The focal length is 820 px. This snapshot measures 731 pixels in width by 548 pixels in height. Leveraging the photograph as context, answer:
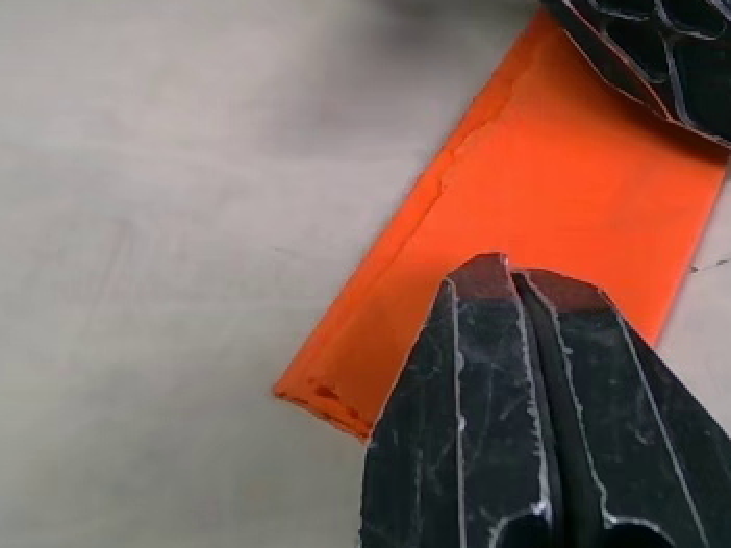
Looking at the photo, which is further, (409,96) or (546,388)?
(409,96)

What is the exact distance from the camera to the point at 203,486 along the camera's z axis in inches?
3.94

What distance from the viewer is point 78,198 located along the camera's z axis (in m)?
0.120

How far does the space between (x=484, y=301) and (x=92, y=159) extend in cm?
7.0

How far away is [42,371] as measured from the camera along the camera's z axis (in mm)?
108

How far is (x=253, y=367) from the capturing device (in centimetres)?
10.8

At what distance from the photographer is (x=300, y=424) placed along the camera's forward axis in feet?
0.341

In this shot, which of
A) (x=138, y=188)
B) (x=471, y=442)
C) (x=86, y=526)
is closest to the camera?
(x=471, y=442)

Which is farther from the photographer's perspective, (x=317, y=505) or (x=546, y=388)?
(x=317, y=505)

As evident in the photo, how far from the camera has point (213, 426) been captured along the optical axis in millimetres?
104

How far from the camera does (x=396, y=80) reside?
0.129m

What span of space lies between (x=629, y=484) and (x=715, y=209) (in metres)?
0.067

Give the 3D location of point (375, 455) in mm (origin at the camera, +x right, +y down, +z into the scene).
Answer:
(1, 15, 69)

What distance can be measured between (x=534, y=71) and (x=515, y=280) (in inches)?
2.06

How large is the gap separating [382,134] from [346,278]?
25 mm

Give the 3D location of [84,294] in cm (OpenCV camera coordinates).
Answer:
(-3.7, 0.2, 11.3)

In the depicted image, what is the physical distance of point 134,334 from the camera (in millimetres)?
110

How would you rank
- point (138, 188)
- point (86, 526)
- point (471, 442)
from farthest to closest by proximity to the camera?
point (138, 188) > point (86, 526) > point (471, 442)

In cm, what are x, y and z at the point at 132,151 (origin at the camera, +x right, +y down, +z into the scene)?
(-3.4, -1.8, 12.4)

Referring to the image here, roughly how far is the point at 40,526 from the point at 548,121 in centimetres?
8.6

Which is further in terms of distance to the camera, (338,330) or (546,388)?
(338,330)

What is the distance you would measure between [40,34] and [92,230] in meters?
0.040

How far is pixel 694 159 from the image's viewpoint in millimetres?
119
